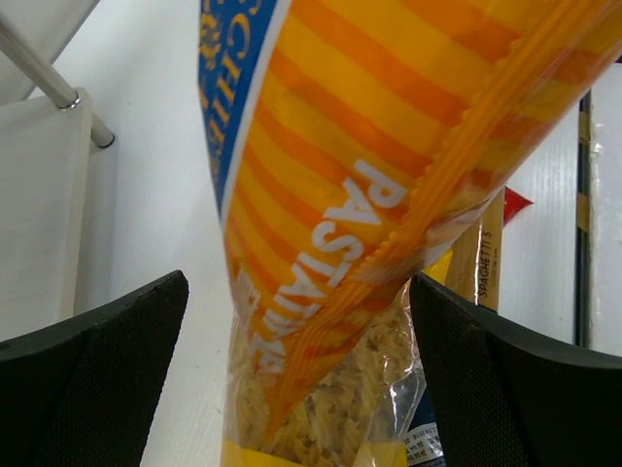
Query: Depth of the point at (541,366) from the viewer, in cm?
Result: 6.5
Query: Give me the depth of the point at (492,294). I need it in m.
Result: 0.283
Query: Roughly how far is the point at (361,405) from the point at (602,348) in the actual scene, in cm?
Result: 21.7
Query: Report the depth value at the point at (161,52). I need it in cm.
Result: 53.6
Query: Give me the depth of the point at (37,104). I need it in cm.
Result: 42.1
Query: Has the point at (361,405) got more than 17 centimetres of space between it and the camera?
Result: yes
